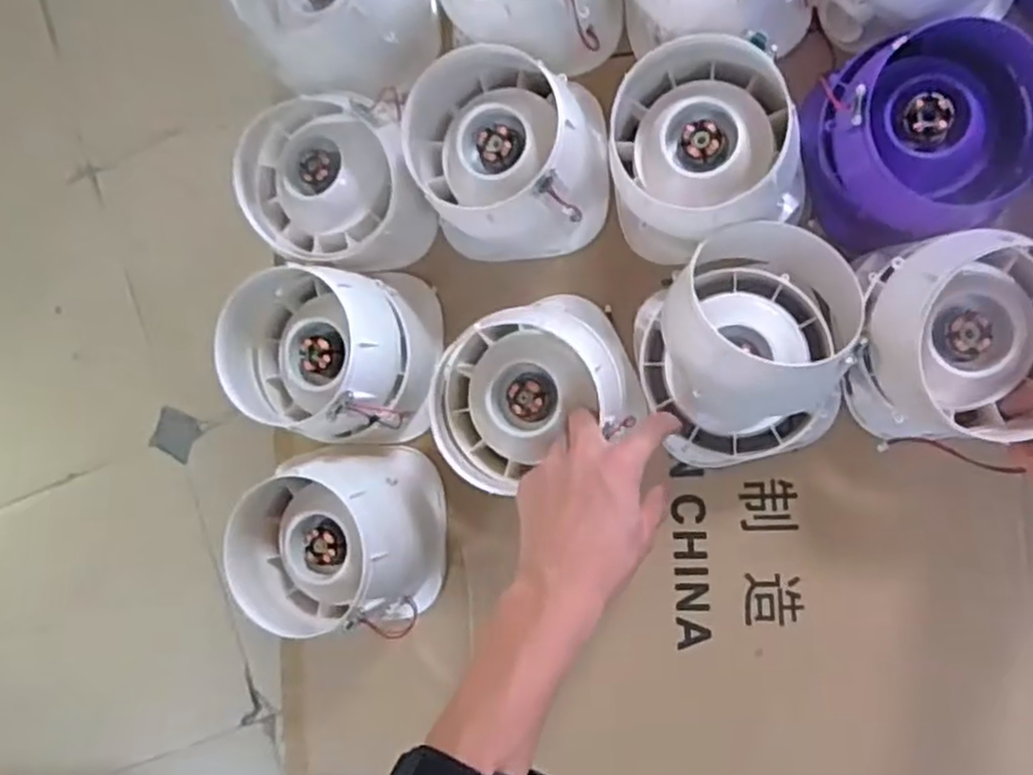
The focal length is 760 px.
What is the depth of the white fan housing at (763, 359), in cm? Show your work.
Endpoints: (749, 221), (749, 462)
Physical size: about 16.1 cm
Size in the image = 462 - 221 = 241 px
Depth = focal length * physical size / size in the image = 760 * 16.1 / 241 = 50.8 cm
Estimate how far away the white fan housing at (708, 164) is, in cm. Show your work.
Endpoints: (682, 36), (681, 266)
Physical size: about 15.8 cm
Size in the image = sqrt((682 - 681)^2 + (266 - 36)^2) = 230 px
Depth = focal length * physical size / size in the image = 760 * 15.8 / 230 = 52.2 cm
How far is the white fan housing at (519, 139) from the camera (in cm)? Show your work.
Endpoints: (505, 45), (505, 262)
Physical size: about 16.0 cm
Size in the image = 262 - 45 = 217 px
Depth = focal length * physical size / size in the image = 760 * 16.0 / 217 = 56.0 cm
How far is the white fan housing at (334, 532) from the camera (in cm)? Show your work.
Endpoints: (222, 543), (447, 543)
Physical size: about 17.0 cm
Size in the image = 447 - 222 = 225 px
Depth = focal length * physical size / size in the image = 760 * 17.0 / 225 = 57.4 cm
